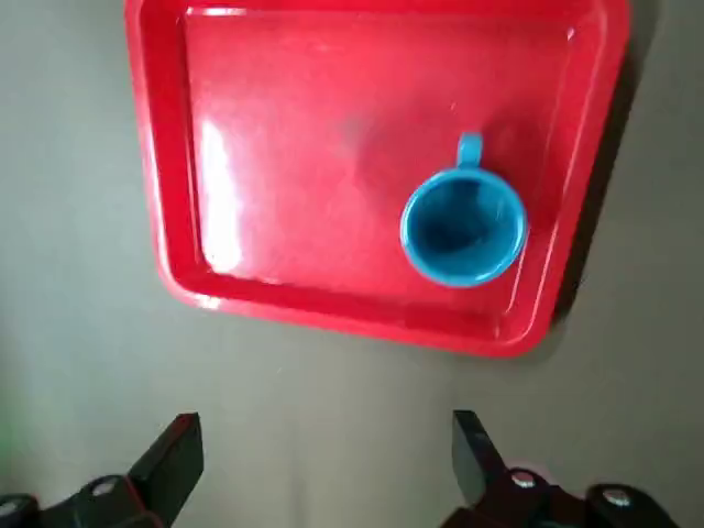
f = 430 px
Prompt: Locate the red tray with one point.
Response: (331, 319)

